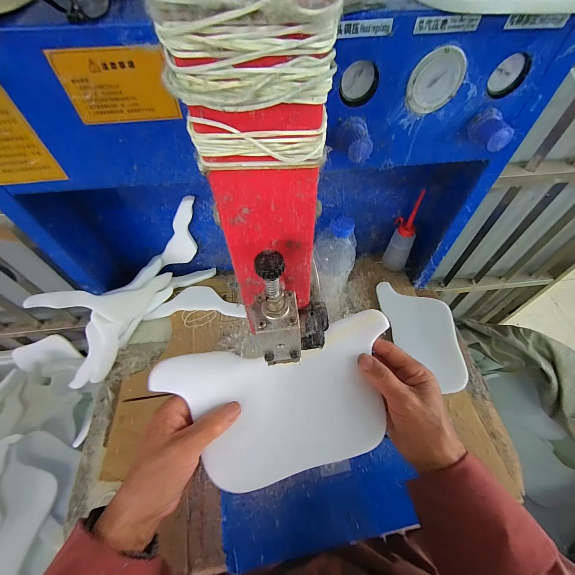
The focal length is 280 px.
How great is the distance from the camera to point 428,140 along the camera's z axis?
0.345 metres

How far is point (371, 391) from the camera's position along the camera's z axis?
0.301 metres

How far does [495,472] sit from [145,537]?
1.540 feet

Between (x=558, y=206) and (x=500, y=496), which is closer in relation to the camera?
(x=500, y=496)

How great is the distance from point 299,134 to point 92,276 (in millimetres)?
497

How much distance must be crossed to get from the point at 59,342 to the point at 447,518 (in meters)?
0.964

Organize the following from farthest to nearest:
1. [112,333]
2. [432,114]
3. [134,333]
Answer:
[134,333]
[112,333]
[432,114]

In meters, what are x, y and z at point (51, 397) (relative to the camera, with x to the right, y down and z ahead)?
(-0.619, 0.288, 0.729)

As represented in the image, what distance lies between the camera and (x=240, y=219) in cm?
16.6

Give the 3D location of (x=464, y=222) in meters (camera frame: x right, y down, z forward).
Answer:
(0.299, -0.109, 0.469)

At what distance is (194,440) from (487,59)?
467 mm

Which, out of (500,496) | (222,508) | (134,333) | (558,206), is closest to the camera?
(500,496)

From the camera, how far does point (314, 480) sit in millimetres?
410

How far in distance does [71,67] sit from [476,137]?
1.431ft

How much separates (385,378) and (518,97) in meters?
0.348

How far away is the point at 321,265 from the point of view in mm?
536

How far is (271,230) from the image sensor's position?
0.578 ft

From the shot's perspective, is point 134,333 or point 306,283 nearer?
point 306,283

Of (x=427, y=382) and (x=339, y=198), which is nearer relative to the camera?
(x=427, y=382)

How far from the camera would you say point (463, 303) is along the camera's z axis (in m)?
1.064

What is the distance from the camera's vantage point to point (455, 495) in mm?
257

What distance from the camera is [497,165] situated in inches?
15.06

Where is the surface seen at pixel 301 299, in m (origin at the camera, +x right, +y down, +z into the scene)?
(0.012, 0.010, 0.243)
